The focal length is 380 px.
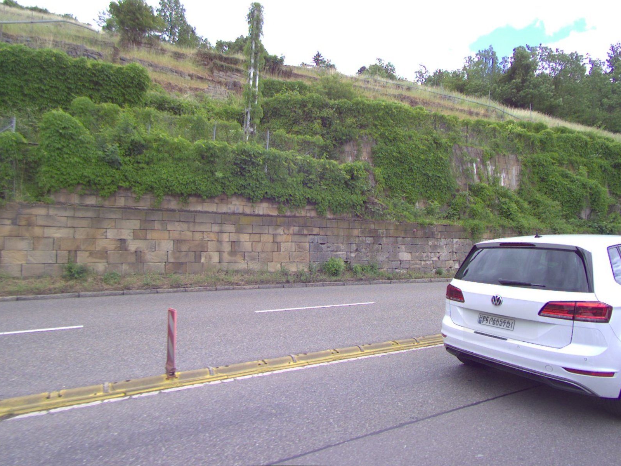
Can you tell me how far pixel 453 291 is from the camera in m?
3.35

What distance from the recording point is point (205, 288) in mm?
10067

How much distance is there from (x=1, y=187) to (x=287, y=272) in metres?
7.75

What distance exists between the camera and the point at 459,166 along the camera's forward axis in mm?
18714

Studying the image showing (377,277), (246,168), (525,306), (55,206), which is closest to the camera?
(525,306)

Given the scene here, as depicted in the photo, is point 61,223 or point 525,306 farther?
point 61,223

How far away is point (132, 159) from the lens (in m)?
10.3

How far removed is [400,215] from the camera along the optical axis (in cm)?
1564

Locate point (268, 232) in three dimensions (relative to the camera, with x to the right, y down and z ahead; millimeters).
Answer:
(-1349, -25, 12071)

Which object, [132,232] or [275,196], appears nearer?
[132,232]

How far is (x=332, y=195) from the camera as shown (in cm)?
1376

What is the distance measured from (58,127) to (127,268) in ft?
12.3

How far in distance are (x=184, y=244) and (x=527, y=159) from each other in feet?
61.4

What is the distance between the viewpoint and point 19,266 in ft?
27.9

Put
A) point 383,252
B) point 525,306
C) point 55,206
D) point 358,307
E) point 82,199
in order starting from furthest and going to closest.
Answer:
point 383,252 → point 82,199 → point 55,206 → point 358,307 → point 525,306

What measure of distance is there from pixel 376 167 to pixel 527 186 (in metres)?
9.26

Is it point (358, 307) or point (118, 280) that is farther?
point (118, 280)

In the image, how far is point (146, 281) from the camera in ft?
31.4

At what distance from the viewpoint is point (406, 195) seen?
17.2 metres

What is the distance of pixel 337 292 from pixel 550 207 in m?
15.2

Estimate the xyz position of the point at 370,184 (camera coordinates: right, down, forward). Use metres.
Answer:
(2.44, -1.90, 15.80)

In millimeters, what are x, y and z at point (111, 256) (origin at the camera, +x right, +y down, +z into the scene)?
(-5154, 581, 9600)

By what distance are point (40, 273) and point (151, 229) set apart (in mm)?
2745
